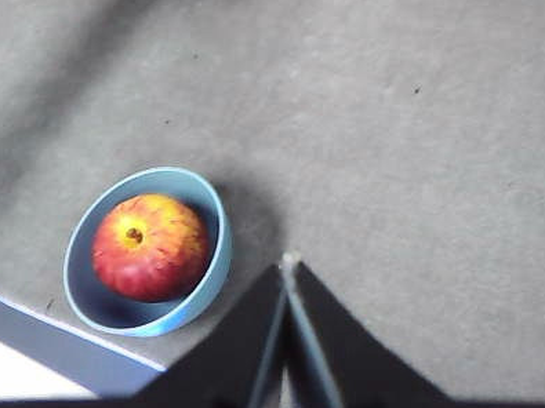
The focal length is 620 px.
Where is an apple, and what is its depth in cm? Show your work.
Pixel: (151, 241)
Edge pixels: (93, 248), (207, 248)
Apparent size = 207 - 93 = 114 px
Actual size ≈ 7.6 cm
Distance = focal length × actual size / apparent size = 620 × 7.6 / 114 = 41.3 cm
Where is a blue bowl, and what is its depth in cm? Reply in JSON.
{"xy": [105, 310], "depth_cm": 42.4}
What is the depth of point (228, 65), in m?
0.557
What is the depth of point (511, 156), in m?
0.424
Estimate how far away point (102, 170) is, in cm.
54.4
